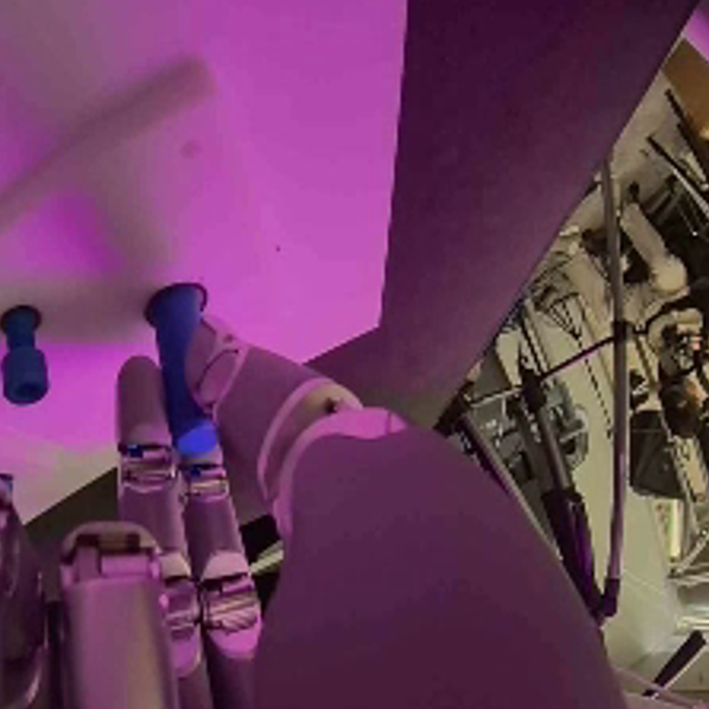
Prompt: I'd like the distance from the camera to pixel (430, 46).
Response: Around 11.6 centimeters.

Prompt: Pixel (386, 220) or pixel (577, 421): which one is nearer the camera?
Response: Pixel (386, 220).

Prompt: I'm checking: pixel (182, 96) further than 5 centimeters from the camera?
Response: Yes.

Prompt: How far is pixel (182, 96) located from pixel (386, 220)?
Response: Around 9.8 centimeters.

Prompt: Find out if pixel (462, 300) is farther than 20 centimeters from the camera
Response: Yes.

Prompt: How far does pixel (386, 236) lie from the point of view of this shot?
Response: Around 18.3 centimeters.

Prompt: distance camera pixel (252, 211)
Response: Around 13.1 centimeters.

